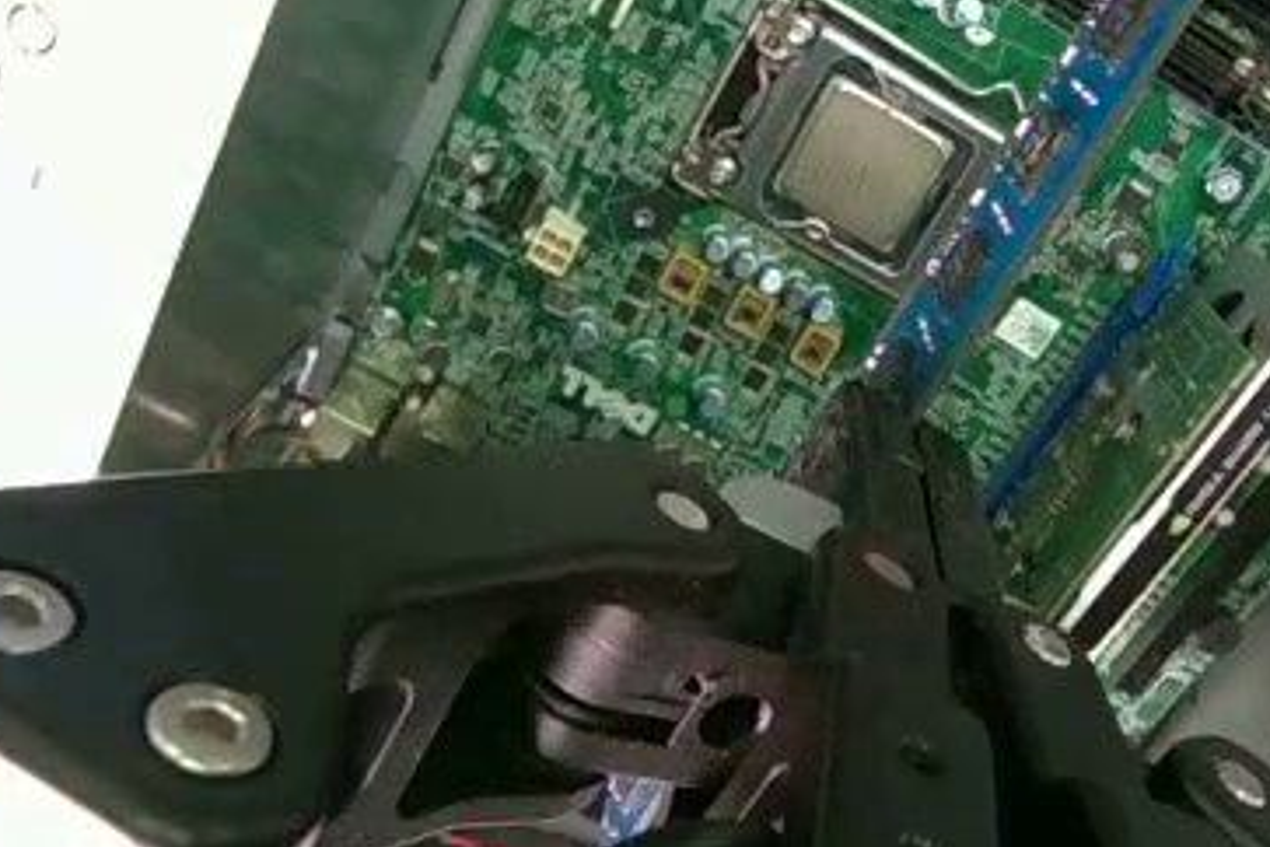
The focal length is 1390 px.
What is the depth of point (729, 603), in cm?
12.3
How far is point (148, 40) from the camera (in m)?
0.179
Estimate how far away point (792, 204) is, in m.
0.324
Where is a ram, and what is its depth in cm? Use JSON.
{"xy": [1072, 96], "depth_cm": 18.1}
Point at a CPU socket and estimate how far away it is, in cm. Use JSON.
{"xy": [865, 152], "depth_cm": 31.7}
